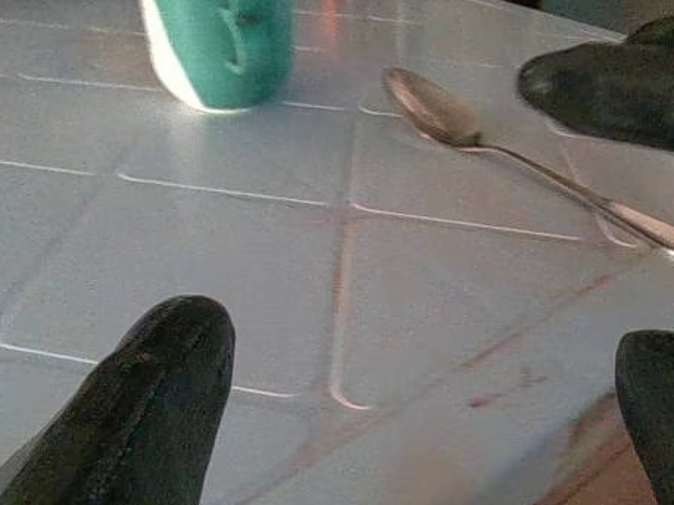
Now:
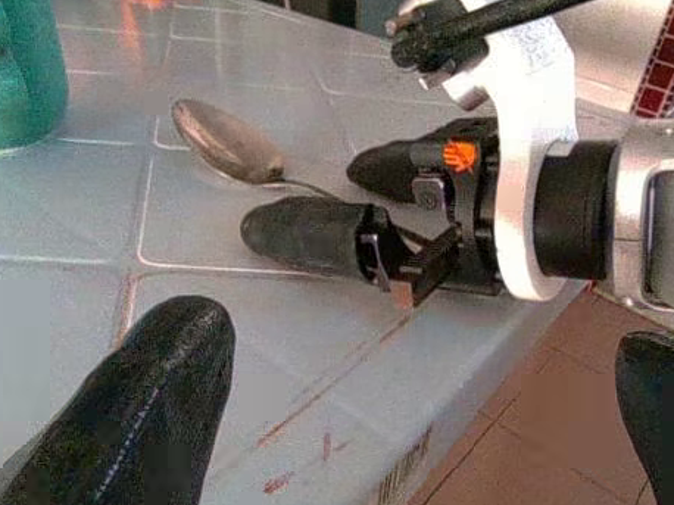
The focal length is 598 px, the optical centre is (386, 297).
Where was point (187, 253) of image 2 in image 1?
[394, 202]
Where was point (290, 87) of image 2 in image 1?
[483, 64]
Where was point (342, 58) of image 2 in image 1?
[532, 38]
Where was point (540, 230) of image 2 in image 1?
moved
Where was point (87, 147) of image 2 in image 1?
[304, 110]
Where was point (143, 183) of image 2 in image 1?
[353, 141]
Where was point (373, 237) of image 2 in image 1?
moved
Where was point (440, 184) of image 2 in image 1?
moved
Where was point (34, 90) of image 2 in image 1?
[269, 56]
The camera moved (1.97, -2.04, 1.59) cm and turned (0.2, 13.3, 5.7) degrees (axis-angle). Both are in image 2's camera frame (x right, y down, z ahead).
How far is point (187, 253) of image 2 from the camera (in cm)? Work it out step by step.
Match in image 1: (394, 202)
Lens distortion: small
Without the rotation = (394, 202) rotated by (-0.2, -13.3, -5.7) degrees = (244, 208)
Disparity in x = 244 - 187 = 57 px
Pixels from centre = 244 - 386 = -142 px
Depth = (focal length · move right - pixels from centre · move ahead) / disparity = (598 · 1.97 - (-142) · 1.59) / 57 = (1178.06 - (-225.78)) / 57 = 1403.84 / 57 = 24.6 cm
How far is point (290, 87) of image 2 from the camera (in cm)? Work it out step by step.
Match in image 1: (483, 64)
Lens distortion: small
Without the rotation = (483, 64) rotated by (-0.2, -13.3, -5.7) degrees = (320, 66)
Disparity in x = 320 - 290 = 30 px
Pixels from centre = 320 - 386 = -66 px
Depth = (focal length · move right - pixels from centre · move ahead) / disparity = (598 · 1.97 - (-66) · 1.59) / 30 = (1178.06 - (-104.94)) / 30 = 1283 / 30 = 42.8 cm
